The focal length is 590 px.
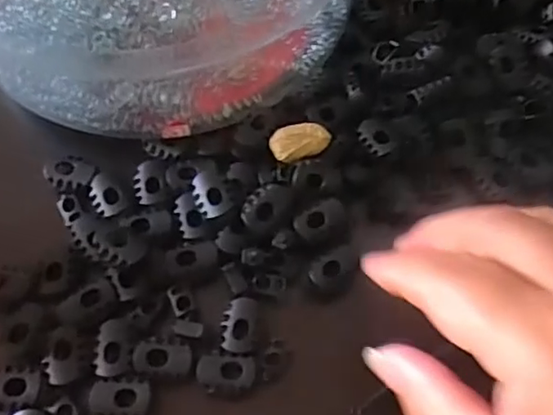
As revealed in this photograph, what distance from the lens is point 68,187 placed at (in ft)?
0.839

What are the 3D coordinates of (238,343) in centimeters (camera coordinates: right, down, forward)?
(-1.4, 5.2, 22.5)

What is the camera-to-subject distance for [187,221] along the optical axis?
248 mm

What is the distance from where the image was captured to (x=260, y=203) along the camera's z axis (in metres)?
0.239

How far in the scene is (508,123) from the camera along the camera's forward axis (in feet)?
0.853

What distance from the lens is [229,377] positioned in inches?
8.61

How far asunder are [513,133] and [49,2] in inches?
8.32

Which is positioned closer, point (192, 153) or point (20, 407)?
point (20, 407)

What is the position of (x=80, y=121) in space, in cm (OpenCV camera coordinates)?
(-8.4, -3.7, 25.7)

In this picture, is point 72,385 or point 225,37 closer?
point 72,385

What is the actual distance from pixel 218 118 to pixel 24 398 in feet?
0.439

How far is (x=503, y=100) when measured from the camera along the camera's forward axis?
10.63 inches

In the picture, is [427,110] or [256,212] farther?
[427,110]

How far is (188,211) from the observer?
250mm

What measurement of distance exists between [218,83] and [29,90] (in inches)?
3.13

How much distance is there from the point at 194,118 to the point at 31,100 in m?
0.070

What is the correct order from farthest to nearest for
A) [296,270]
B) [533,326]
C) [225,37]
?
[225,37]
[296,270]
[533,326]

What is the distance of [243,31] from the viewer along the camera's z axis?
27.2 centimetres

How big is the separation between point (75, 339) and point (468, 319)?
0.483ft

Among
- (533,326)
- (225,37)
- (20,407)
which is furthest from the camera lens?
(225,37)

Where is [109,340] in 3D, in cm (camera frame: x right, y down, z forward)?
(-6.3, 5.0, 22.5)

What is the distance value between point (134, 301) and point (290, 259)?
0.064 metres

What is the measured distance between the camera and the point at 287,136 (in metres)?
0.250
